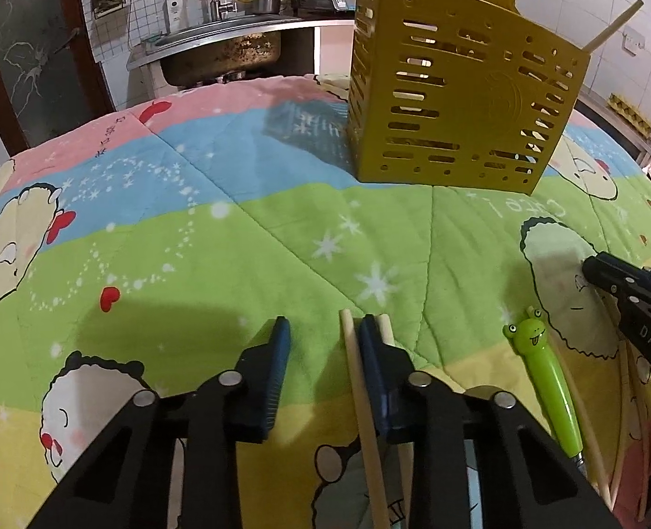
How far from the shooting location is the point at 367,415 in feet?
0.322

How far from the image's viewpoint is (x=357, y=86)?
0.537 feet

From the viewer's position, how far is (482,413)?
2.62 inches

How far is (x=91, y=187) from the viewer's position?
17.3 cm

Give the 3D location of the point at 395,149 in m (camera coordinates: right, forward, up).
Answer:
(0.043, 0.163, 0.070)

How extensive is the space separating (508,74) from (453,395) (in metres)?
0.167

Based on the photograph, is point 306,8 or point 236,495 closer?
point 236,495

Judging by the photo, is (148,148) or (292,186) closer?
(292,186)

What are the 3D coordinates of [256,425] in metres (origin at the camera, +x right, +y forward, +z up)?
(-0.017, 0.064, -0.041)

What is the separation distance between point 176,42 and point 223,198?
2.800 feet

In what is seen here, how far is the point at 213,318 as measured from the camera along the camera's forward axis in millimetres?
124

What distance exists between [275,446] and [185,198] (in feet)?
0.488

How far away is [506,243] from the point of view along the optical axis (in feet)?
0.493

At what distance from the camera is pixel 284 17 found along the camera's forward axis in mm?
766

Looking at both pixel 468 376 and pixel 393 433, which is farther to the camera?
pixel 468 376

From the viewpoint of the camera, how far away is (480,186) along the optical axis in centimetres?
18.5

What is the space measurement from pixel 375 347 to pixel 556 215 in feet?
0.637
